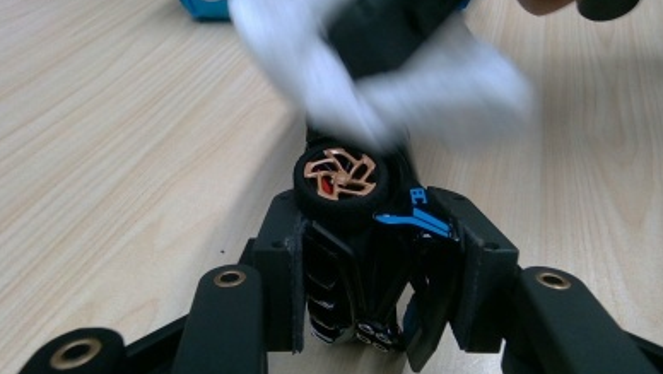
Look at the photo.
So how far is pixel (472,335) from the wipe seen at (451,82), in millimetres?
54 mm

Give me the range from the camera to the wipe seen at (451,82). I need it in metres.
0.081 m

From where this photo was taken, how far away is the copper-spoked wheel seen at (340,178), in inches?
3.3 in

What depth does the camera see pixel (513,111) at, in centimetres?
7.8 cm

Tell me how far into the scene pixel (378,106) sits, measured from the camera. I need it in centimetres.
8.5 cm

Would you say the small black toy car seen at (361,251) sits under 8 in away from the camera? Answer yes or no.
yes

